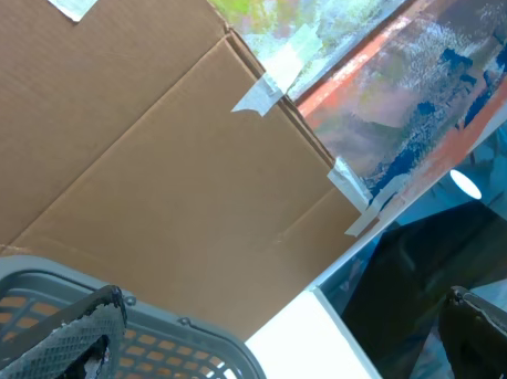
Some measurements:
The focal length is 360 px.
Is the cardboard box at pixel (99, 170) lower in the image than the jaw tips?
No.
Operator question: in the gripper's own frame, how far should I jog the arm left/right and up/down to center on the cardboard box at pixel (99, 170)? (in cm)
In the gripper's own frame, pointing the fingers straight at the cardboard box at pixel (99, 170) calls for a shift of 24.0 cm left and 12.4 cm down.
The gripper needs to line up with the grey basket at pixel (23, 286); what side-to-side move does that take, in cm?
It's 25.9 cm left.
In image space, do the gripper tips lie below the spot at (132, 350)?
No.
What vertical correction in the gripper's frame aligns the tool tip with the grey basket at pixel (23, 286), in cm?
The up/down offset of the grey basket at pixel (23, 286) from the tool axis, in the tool frame, is 18.3 cm down.
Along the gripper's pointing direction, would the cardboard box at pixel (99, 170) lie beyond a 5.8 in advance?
Yes
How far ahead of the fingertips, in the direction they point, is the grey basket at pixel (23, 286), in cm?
The grey basket at pixel (23, 286): 20.4 cm.
